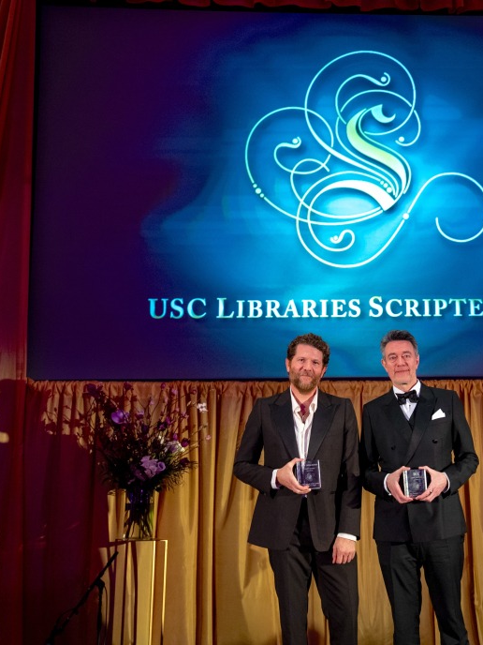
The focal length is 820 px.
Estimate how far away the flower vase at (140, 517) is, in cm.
486.7
